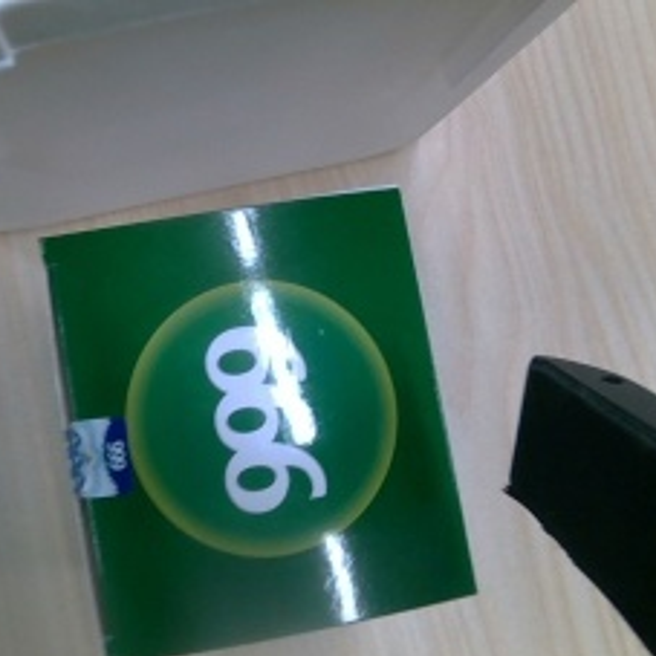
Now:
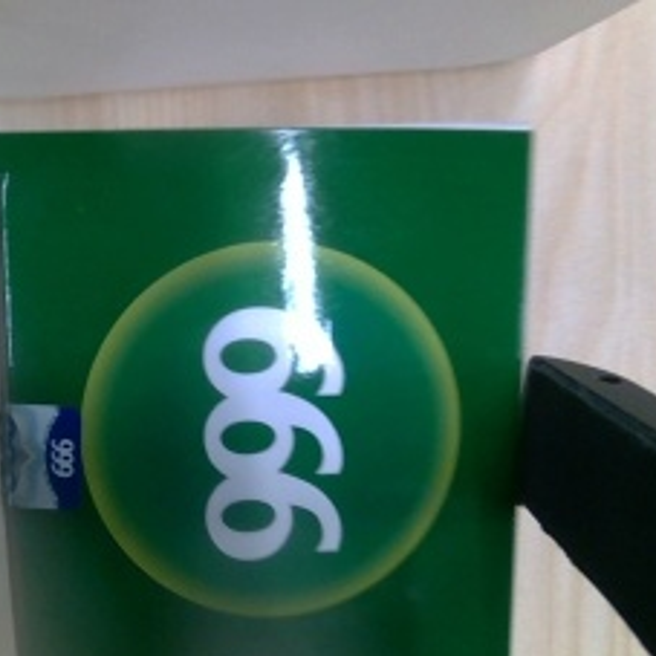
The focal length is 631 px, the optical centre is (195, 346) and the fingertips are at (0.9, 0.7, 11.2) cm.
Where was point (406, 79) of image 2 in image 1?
[324, 173]
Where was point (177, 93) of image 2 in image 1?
[153, 207]
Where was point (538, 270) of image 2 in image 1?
[456, 298]
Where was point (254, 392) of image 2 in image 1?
[245, 387]
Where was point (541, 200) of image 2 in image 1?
[442, 242]
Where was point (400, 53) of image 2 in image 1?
[314, 153]
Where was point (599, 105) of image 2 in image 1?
[472, 171]
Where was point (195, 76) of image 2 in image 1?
[165, 190]
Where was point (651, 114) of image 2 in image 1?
[512, 172]
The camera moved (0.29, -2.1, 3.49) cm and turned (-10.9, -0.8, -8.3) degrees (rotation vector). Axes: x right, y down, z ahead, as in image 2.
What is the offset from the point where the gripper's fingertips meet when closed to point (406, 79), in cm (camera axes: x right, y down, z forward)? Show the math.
Same point in image 1: (324, 173)
Lens distortion: small
With the camera's turn undone = (324, 173) rotated by (10.9, 0.8, 8.3) degrees = (377, 58)
Shift in x = 377 - 406 = -29 px
Pixels from centre = 377 - 195 = 182 px
Depth = (focal length × move right - pixels from centre × move ahead) / shift = (631 × 0.29 - 182 × 3.49) / (-29) = (182.99 - 635.18) / (-29) = -452.19 / (-29) = 15.6 cm
Right of the camera = (x - centre x) × depth / focal length = (406 - 195) × 15.6 / 631 = 5.2 cm
Down from the camera = (y - centre y) × depth / focal length = (79 - 346) × 15.6 / 631 = -6.6 cm
From the fingertips = (right, down, depth) - fingertips = (5.2, -6.6, 15.6) - (0.9, 0.7, 11.2) = (4.3, -7.3, 4.4) cm
Would closing now pinch that exact spot? no
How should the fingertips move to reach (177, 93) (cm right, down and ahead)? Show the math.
Same point in image 1: (153, 207)
Lens distortion: small
With the camera's turn undone = (153, 207) rotated by (10.9, 0.8, 8.3) degrees = (190, 70)
Shift in y = 70 - 93 = -23 px
Pixels from centre = 70 - 346 = -276 px
Depth = (focal length × move down - pixels from centre × move ahead) / shift = (631 × (-2.1) - (-276) × 3.49) / (-23) = (-1325.1 - (-963.24)) / (-23) = -361.86 / (-23) = 15.7 cm
Right of the camera = (x - centre x) × depth / focal length = (177 - 195) × 15.7 / 631 = -0.4 cm
Down from the camera = (y - centre y) × depth / focal length = (93 - 346) × 15.7 / 631 = -6.3 cm
From the fingertips = (right, down, depth) - fingertips = (-0.4, -6.3, 15.7) - (0.9, 0.7, 11.2) = (-1.3, -7.0, 4.5) cm
Would closing now pinch that exact spot? no
